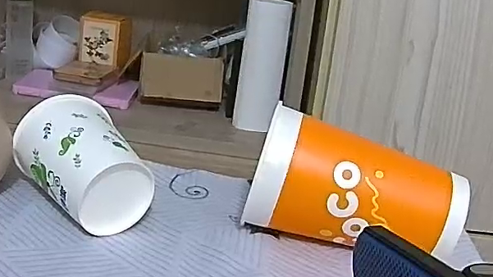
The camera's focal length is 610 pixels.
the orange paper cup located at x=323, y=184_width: 64mm
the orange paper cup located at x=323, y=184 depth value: 343mm
